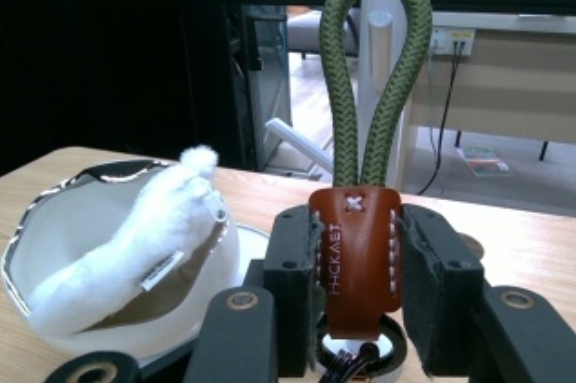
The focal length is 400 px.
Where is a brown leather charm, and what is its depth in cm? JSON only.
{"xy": [355, 211], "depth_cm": 8.8}
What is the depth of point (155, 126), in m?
1.34
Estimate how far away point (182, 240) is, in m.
0.20
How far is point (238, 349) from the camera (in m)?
0.06
